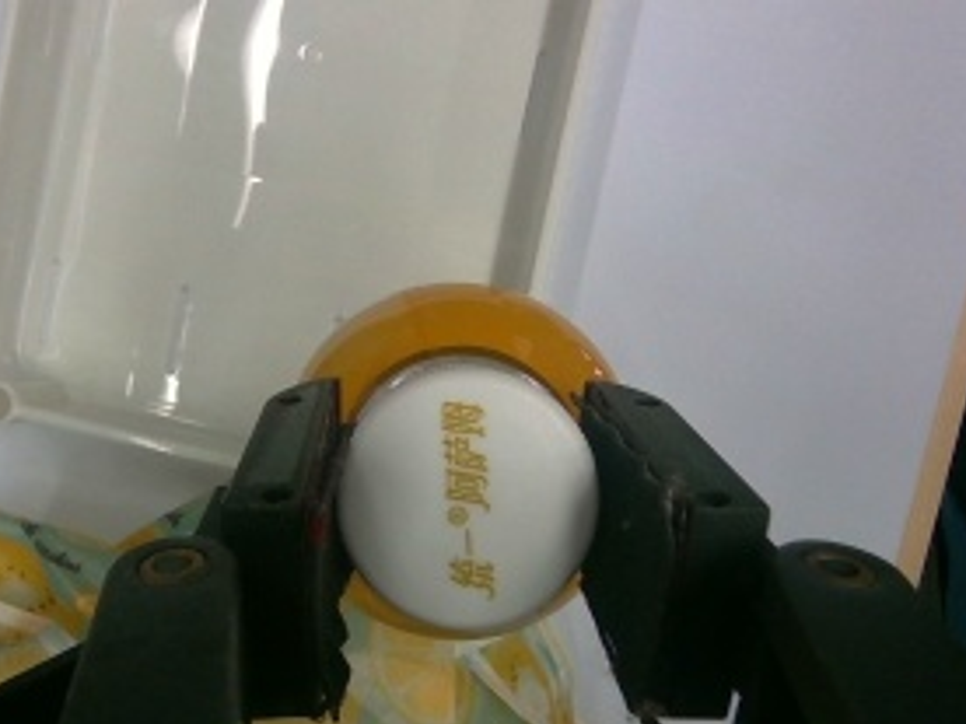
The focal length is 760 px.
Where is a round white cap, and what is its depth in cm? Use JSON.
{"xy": [467, 515], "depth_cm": 9.3}
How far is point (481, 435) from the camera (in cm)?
9.2
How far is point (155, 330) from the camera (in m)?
0.304
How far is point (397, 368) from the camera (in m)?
0.116
